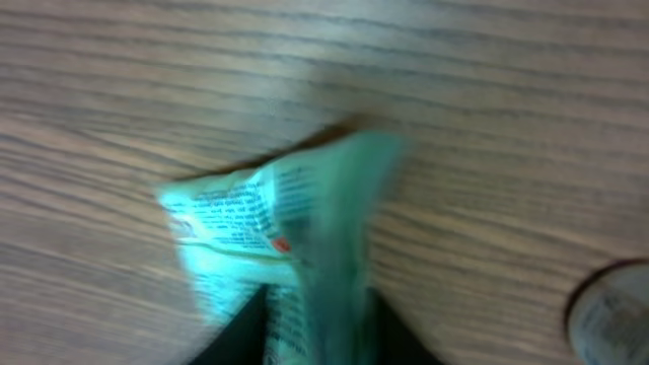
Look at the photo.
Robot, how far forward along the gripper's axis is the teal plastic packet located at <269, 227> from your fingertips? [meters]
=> 0.051
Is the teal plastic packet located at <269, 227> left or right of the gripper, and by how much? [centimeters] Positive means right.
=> -2.3
